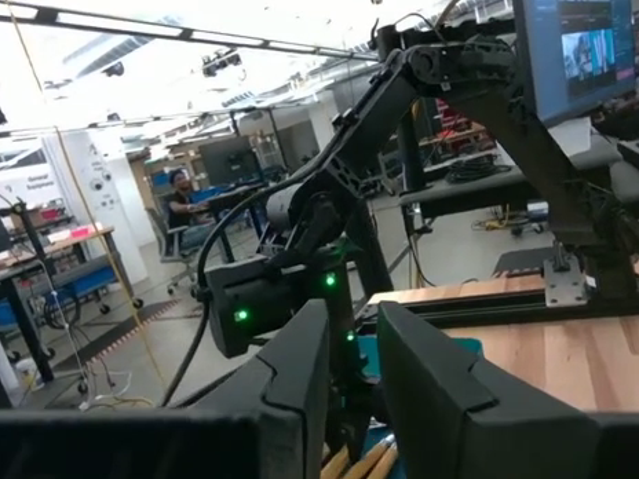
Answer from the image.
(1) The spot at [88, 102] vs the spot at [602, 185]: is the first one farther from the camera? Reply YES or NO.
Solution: YES
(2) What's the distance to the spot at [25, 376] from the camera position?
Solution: 3.17 metres
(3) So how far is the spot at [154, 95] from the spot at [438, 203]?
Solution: 5.18 metres
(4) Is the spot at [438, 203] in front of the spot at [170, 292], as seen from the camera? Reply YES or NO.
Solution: YES
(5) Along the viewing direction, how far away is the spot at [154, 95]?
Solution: 5.39 metres
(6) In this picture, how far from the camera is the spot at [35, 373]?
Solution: 3.17 metres
